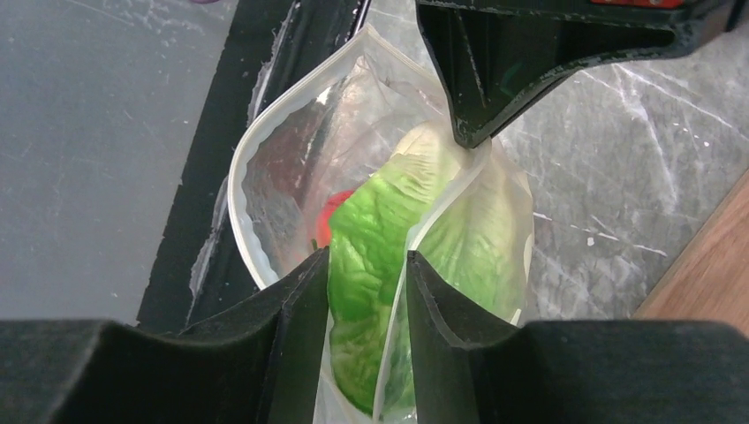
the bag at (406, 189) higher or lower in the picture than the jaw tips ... Higher.
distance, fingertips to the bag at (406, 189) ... 5.1cm.
